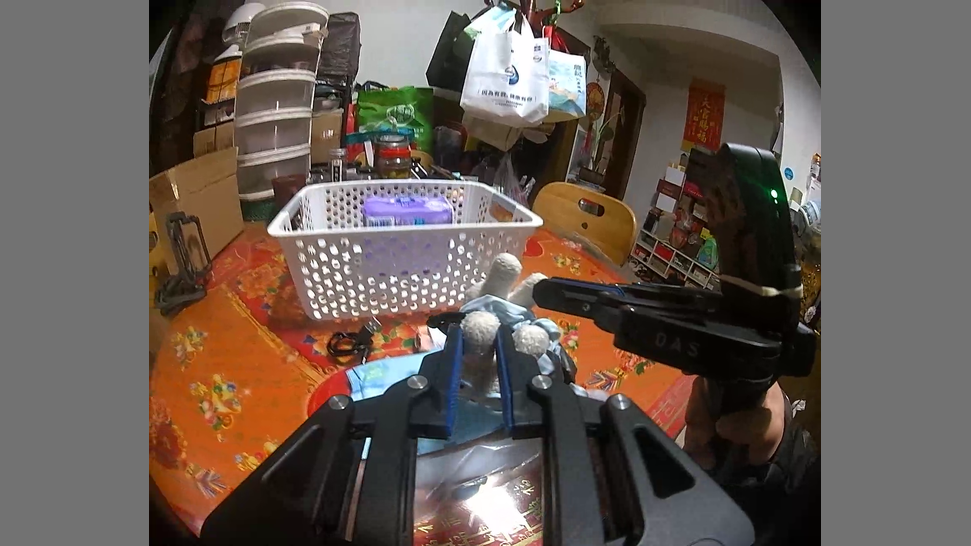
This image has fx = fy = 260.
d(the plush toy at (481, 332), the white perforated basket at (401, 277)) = 6 inches
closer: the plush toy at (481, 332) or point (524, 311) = the plush toy at (481, 332)
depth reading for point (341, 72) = 29 inches
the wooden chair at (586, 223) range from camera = 34 inches
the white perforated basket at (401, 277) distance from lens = 10 inches
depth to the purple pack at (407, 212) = 12 inches
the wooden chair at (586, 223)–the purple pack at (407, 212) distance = 29 inches
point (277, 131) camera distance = 16 inches
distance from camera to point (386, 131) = 39 inches
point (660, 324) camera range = 3 inches
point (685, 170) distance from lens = 76 inches
